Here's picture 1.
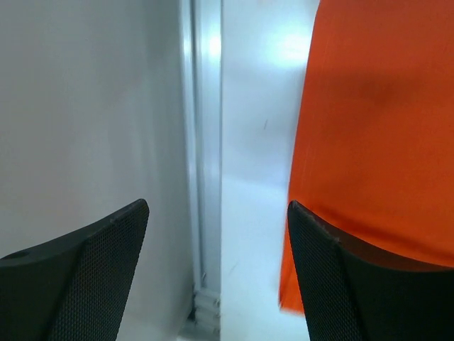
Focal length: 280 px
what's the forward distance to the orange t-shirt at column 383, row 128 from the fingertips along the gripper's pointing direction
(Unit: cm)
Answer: Approx. 7.2cm
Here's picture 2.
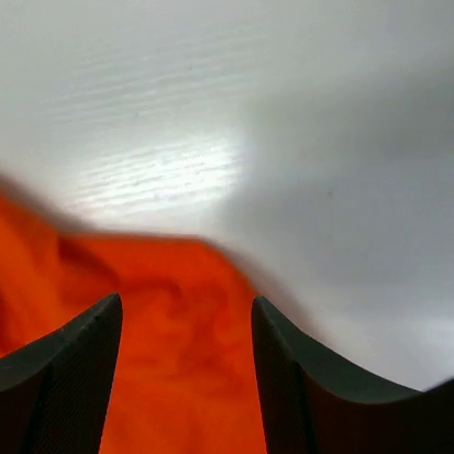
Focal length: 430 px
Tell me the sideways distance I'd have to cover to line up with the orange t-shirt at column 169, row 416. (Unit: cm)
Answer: Left: 1.4cm
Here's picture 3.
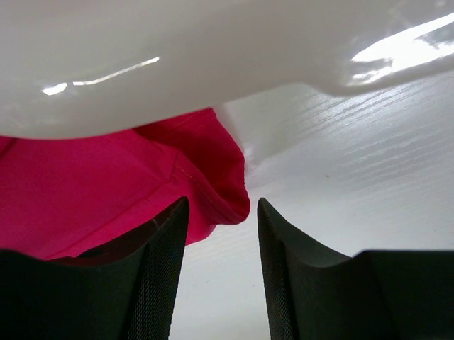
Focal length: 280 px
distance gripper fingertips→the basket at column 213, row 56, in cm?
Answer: Approx. 7.4cm
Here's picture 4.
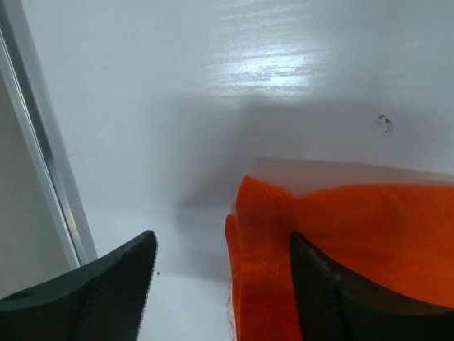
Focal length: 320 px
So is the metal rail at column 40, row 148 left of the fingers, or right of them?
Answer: Left
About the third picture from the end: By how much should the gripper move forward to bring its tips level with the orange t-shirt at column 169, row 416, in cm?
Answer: Approx. 1.0cm
